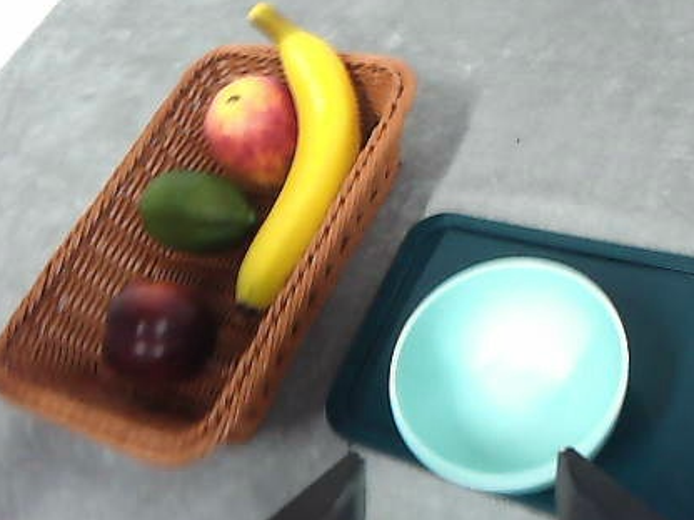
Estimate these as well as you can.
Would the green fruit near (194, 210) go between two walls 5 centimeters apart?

No

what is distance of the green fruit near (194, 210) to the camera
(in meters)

0.486

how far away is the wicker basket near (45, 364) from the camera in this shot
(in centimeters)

48.2

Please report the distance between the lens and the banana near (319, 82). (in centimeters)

48.7

